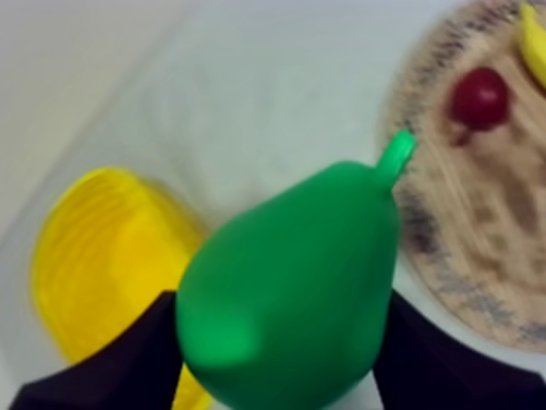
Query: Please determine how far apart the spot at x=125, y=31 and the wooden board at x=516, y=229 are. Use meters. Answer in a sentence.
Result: A string stretched from the spot at x=125, y=31 to the wooden board at x=516, y=229 would measure 0.444 meters.
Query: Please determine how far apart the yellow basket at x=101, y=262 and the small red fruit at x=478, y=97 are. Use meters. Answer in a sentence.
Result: A string stretched from the yellow basket at x=101, y=262 to the small red fruit at x=478, y=97 would measure 0.425 meters.
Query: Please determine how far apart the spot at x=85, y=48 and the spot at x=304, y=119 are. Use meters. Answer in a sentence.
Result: A string stretched from the spot at x=85, y=48 to the spot at x=304, y=119 would measure 0.252 meters.
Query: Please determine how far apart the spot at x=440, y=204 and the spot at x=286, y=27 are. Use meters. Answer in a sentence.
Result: A string stretched from the spot at x=440, y=204 to the spot at x=286, y=27 would measure 0.236 meters.
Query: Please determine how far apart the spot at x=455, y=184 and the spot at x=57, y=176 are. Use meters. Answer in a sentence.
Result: A string stretched from the spot at x=455, y=184 to the spot at x=57, y=176 would measure 0.491 meters.
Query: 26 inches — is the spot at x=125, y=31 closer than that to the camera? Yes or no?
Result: Yes
